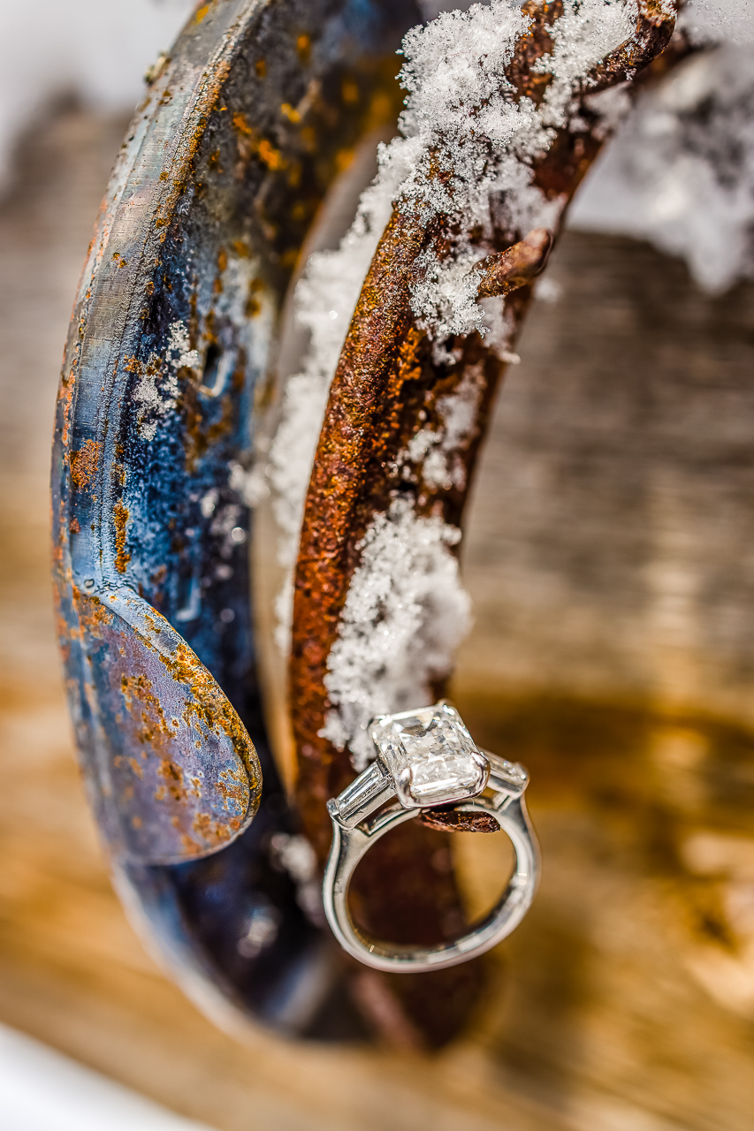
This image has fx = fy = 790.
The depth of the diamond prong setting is 0.070 m.
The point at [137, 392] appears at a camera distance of 0.075 m.
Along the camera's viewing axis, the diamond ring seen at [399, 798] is 0.069 m out.
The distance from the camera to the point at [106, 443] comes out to 0.075 m.
